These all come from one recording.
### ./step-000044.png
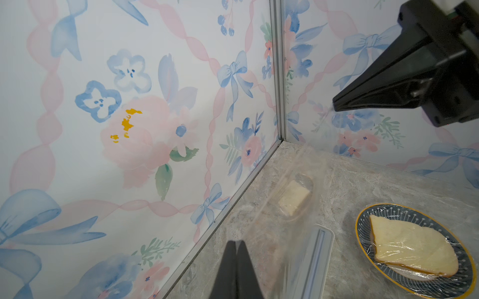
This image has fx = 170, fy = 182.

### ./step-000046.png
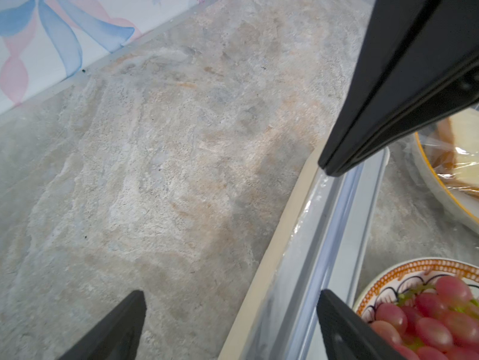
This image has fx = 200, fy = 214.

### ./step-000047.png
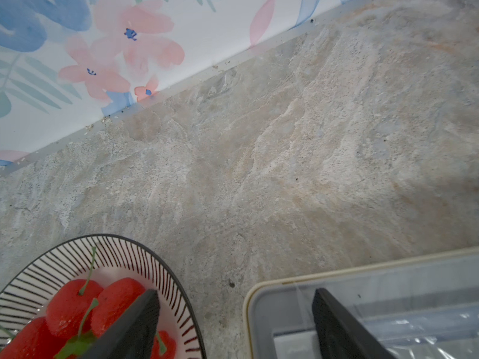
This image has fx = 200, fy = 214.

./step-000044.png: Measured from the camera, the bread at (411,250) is 0.379m away.
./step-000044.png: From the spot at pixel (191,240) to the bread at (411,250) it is 0.571m.
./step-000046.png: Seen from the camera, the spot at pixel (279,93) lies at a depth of 0.279m.
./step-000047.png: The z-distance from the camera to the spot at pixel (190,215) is 0.195m.
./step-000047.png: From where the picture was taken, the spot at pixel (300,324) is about 0.147m away.
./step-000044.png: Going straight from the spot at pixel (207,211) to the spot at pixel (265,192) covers 0.219m.
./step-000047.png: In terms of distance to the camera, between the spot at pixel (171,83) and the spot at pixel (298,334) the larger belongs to the spot at pixel (171,83).
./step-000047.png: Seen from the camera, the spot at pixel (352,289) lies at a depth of 0.150m.
